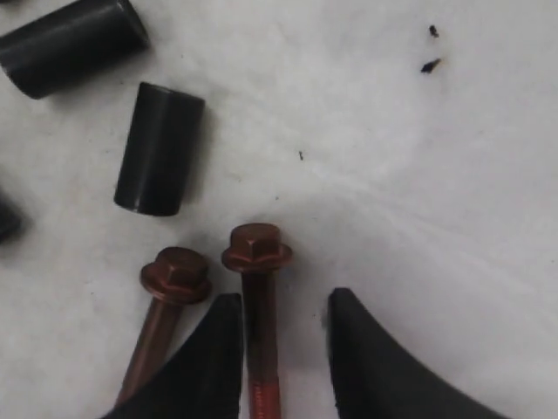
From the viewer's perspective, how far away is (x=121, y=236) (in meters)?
0.13

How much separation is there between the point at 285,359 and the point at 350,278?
0.04m

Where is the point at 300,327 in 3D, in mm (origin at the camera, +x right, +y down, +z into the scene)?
(6, 46, 144)

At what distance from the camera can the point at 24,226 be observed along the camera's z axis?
13.2 cm

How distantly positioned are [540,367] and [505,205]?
62 mm

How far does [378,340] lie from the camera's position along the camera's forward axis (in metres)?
0.09

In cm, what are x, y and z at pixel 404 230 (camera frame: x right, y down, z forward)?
(4.0, 1.3, 14.1)

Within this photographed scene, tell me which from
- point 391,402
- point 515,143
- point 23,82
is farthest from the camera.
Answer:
point 515,143

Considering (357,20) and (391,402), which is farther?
(357,20)

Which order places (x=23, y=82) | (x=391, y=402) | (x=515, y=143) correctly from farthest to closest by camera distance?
(x=515, y=143) → (x=23, y=82) → (x=391, y=402)

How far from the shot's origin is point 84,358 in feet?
0.46

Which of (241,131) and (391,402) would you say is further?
(241,131)

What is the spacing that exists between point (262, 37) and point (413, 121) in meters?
0.05

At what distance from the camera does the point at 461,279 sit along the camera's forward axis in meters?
0.14

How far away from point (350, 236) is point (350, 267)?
0.034ft

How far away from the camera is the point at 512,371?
15.2 cm

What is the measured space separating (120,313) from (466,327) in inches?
4.57

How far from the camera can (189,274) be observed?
12.5 cm

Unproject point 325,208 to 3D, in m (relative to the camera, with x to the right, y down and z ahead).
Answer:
(0.014, 0.006, 0.138)

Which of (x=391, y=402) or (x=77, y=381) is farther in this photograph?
(x=77, y=381)

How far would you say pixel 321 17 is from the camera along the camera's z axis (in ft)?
0.42

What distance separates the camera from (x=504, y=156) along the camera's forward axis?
13.9 centimetres

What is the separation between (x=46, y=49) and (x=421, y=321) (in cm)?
13.9
